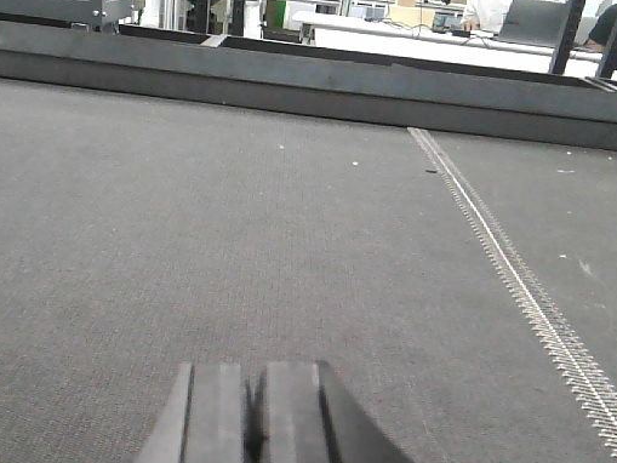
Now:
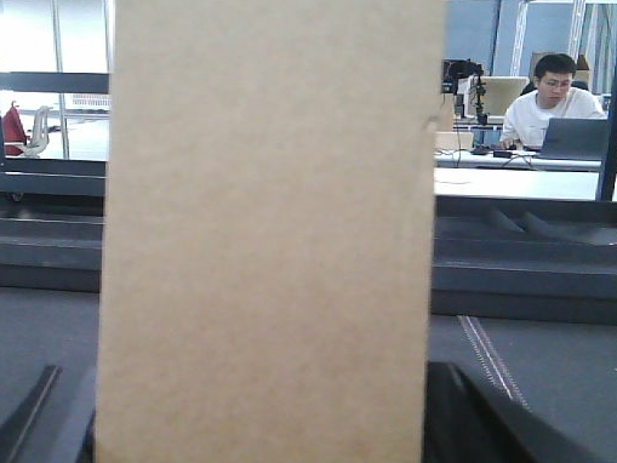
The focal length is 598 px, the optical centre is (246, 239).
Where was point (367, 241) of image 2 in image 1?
out of view
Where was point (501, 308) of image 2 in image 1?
[451, 122]
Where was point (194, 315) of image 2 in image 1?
out of view
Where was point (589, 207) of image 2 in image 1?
[541, 77]
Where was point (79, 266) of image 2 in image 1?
[4, 46]
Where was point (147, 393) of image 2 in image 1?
out of view
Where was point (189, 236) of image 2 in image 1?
out of view
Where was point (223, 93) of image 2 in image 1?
out of view
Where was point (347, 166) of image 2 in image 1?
out of view
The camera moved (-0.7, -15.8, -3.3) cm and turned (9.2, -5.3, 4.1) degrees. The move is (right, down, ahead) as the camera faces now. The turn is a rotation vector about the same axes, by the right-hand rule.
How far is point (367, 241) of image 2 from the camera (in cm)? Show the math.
Same point in image 1: out of view, so can't triangulate
Depth ~ 9.1 cm
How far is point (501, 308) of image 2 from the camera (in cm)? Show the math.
Same point in image 1: (451, 122)
Lens distortion: small
With the camera's turn undone = (451, 122) rotated by (-9.2, 5.3, -4.1) degrees = (504, 201)
Disparity in y = 201 - 308 = -107 px
Pixels from centre = 201 - 239 = -38 px
Depth = (focal length * move down - pixels from centre * move ahead) / disparity = (598 * (-15.8) - (-38) * (-3.3)) / (-107) = (-9448.4 - 125.4) / (-107) = -9573.8 / (-107) = 89.5 cm
